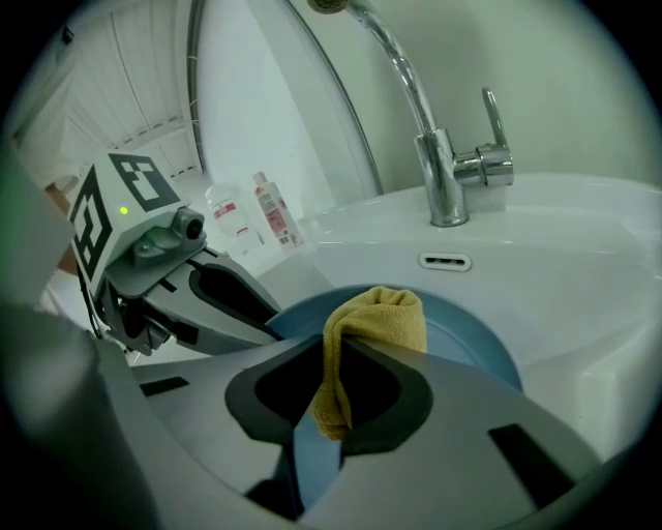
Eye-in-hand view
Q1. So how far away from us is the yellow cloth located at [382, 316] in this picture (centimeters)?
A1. 10 centimeters

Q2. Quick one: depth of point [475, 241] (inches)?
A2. 5 inches

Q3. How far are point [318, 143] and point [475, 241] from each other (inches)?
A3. 15 inches

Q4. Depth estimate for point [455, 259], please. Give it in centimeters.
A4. 13 centimeters

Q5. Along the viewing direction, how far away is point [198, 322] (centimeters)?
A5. 7 centimeters

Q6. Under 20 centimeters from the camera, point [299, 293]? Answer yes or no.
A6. No

